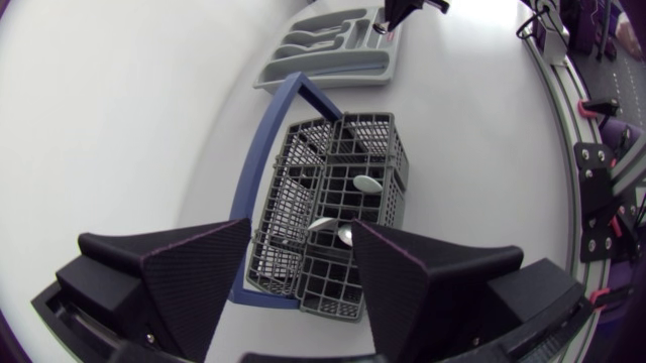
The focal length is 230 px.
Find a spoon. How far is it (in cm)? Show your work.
Position in the image: (366, 185)
Endpoints: (353, 184), (380, 184)
Apparent size = 380 - 353 = 27 px
Real size ≈ 2.4 cm
Depth = focal length · real size / apparent size = 230 · 2.4 / 27 = 20.4 cm
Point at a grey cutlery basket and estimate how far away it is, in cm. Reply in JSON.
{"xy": [301, 265], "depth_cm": 21.5}
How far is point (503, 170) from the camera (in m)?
0.24
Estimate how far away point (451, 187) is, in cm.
27.8
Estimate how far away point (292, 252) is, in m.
0.23
